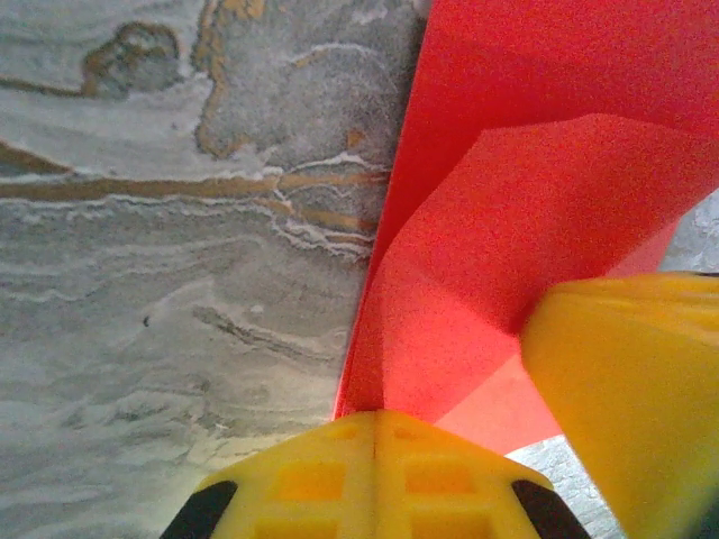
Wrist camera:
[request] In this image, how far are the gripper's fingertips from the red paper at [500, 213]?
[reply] 0.053 meters.
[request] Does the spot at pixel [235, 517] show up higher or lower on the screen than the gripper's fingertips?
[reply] Lower.
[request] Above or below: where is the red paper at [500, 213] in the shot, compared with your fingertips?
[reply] Above.
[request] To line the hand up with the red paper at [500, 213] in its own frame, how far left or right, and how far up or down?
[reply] Right by 0.023 meters / up by 0.047 meters.
